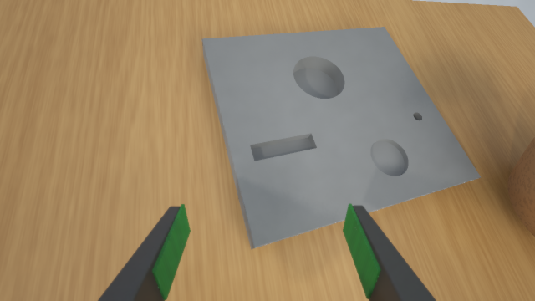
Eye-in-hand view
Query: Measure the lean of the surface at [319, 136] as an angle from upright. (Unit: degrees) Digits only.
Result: 90
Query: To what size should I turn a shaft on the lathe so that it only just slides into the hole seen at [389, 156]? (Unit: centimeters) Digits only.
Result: 3
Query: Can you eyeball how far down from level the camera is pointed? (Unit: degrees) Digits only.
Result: 64
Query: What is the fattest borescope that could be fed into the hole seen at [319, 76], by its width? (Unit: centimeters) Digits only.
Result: 4
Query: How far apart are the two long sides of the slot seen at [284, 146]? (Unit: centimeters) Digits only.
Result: 1
